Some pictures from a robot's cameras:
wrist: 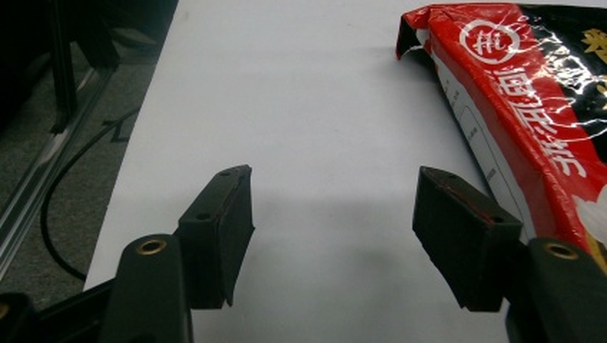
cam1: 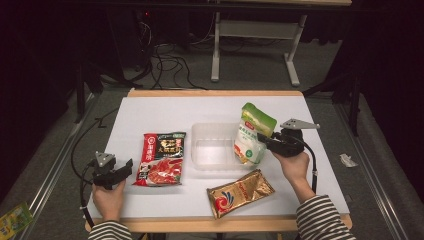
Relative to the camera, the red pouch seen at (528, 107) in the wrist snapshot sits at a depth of 13cm.
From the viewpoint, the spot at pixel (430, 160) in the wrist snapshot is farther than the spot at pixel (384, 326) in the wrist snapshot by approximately 4cm.
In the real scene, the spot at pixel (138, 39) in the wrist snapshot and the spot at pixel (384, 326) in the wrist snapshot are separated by 138cm, point to point.
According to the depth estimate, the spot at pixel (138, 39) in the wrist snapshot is 118cm from the camera.
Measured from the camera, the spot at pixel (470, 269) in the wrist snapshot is 7cm away.
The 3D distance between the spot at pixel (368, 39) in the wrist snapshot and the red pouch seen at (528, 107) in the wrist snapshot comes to 11cm.
